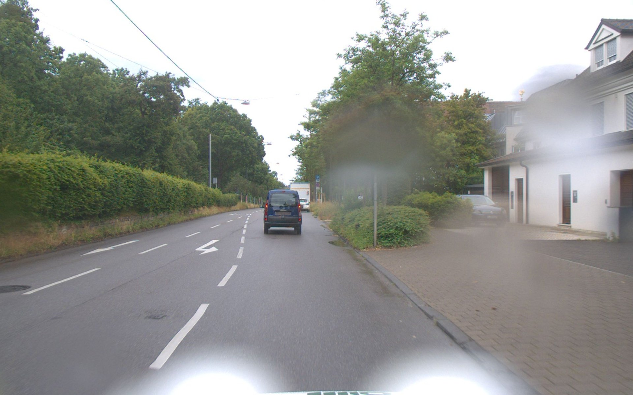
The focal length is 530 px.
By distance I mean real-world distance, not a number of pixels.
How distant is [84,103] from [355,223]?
3126 cm

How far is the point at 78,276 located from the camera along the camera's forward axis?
10253 mm

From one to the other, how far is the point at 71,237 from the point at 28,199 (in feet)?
9.36

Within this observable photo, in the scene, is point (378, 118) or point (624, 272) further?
point (378, 118)

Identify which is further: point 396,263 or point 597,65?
point 597,65

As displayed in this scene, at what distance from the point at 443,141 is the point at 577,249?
25.6 meters

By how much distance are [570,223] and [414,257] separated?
1379cm

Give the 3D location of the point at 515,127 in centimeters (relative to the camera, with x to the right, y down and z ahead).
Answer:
(1458, -481, 3998)

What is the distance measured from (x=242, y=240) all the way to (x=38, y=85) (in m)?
27.3

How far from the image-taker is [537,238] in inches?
662

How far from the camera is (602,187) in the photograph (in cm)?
2097

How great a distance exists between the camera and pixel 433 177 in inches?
1530

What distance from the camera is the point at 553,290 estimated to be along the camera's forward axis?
7824 millimetres

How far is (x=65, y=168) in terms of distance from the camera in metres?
17.3

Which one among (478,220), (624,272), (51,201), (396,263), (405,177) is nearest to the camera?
(624,272)

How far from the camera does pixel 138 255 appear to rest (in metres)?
13.9

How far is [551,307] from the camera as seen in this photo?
6.82m

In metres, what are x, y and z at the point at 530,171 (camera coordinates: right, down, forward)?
(10.79, -1.10, 27.50)

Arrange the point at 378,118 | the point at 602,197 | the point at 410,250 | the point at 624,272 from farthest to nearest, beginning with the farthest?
1. the point at 602,197
2. the point at 378,118
3. the point at 410,250
4. the point at 624,272

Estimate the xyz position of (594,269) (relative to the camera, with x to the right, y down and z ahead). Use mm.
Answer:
(5167, 1348, 10067)

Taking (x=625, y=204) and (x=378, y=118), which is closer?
(x=625, y=204)

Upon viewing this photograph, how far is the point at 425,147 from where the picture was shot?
38.6 m

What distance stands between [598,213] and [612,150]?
2.53 m
